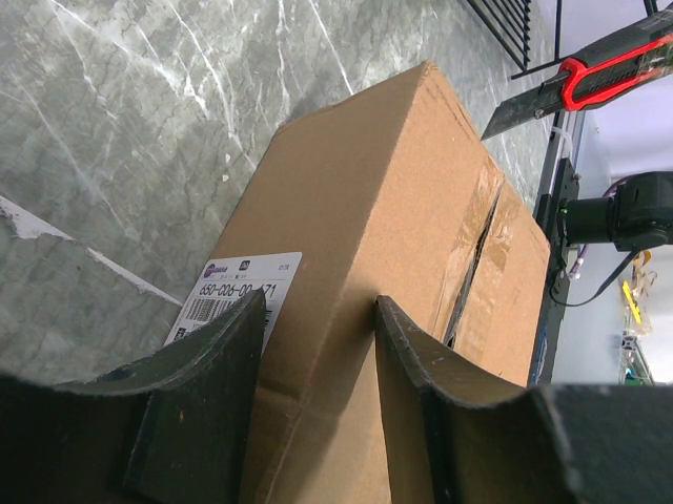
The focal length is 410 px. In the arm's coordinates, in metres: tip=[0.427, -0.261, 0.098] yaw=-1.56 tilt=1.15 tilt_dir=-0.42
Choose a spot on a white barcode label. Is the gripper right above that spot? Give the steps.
White barcode label: pixel (227, 278)
Going straight down, the gripper lands at: (318, 303)
Error right in the image ≈ -0.005 m
Error up in the image ≈ 0.009 m
Image right, in the arm's axes = (cos(yaw), sin(yaw)) = (cos(-1.56), sin(-1.56)) = (0.011, -1.000)
Image up, in the arm's axes = (-sin(yaw), cos(yaw)) = (1.000, 0.011)
Move = error right × image right + error up × image up = -0.005 × (0.011, -1.000) + 0.009 × (1.000, 0.011) = (0.009, 0.005) m
Target = tip + move = (0.427, -0.261) + (0.009, 0.005) = (0.436, -0.256) m
Distance to move = √(0.009² + 0.005²) = 0.010 m
Lined up (within 0.02 m)? 0.010 < 0.02, so yes
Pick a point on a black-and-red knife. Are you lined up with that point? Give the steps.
Black-and-red knife: pixel (634, 55)
Going straight down, the gripper lands at: (318, 303)
Error right in the image ≈ 0.136 m
Error up in the image ≈ 0.121 m
Image right, in the arm's axes = (cos(yaw), sin(yaw)) = (cos(-1.56), sin(-1.56)) = (0.011, -1.000)
Image up, in the arm's axes = (-sin(yaw), cos(yaw)) = (1.000, 0.011)
Move = error right × image right + error up × image up = 0.136 × (0.011, -1.000) + 0.121 × (1.000, 0.011) = (0.122, -0.135) m
Target = tip + move = (0.427, -0.261) + (0.122, -0.135) = (0.549, -0.396) m
Distance to move = √(0.122² + (-0.135)²) = 0.182 m
Lined up (within 0.02 m)? 0.182 ≥ 0.02, so no
